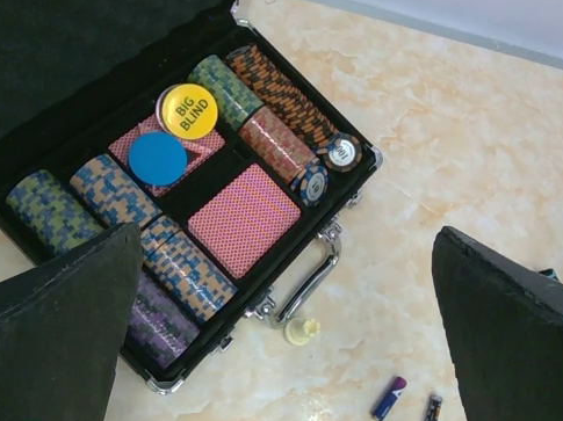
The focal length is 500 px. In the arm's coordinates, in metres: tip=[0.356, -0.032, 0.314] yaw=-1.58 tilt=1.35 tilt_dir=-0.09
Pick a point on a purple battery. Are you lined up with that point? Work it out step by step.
Purple battery: at (398, 385)
Spot straight below the gripper: (169, 347)
Error right in the image ~ 0.210 m
Error up in the image ~ -0.019 m
Image right, in the arm's axes = (cos(yaw), sin(yaw)) = (cos(-1.58), sin(-1.58)) = (-0.009, -1.000)
Image up, in the arm's axes = (-sin(yaw), cos(yaw)) = (1.000, -0.009)
Move = error right * image right + error up * image up = 0.210 * (-0.009, -1.000) + (-0.019) * (1.000, -0.009) = (-0.021, -0.210) m
Target = tip + move = (0.356, -0.032) + (-0.021, -0.210) = (0.335, -0.242) m
Distance to move = sqrt((-0.021)**2 + (-0.210)**2) = 0.211 m
Lined up (within 0.02 m)? 0.211 >= 0.02, so no
